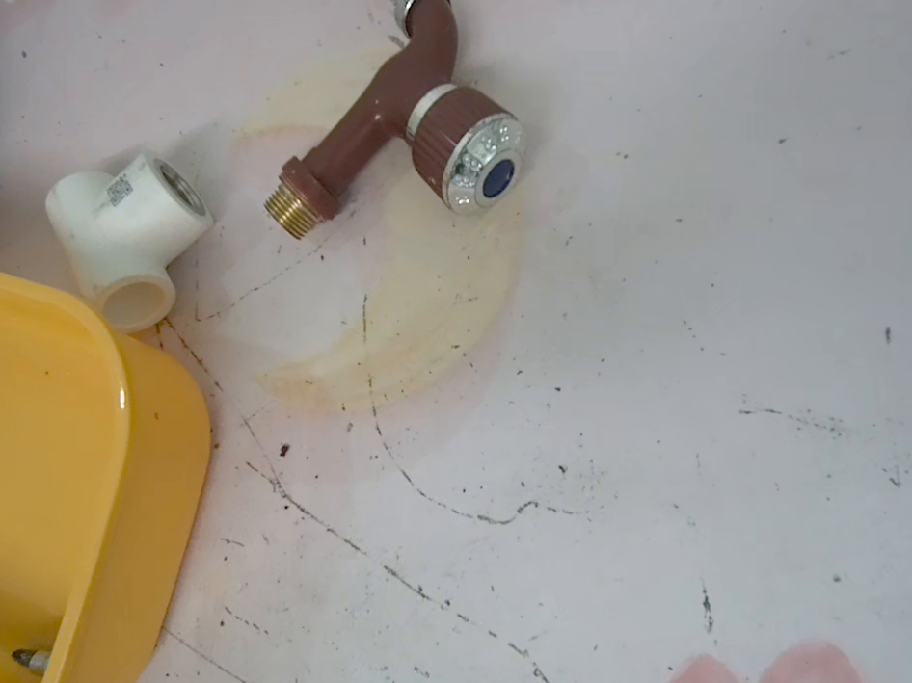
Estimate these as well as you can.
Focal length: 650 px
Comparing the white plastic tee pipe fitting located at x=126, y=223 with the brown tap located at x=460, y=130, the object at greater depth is the white plastic tee pipe fitting.
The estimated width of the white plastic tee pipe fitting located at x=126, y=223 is 2 in.
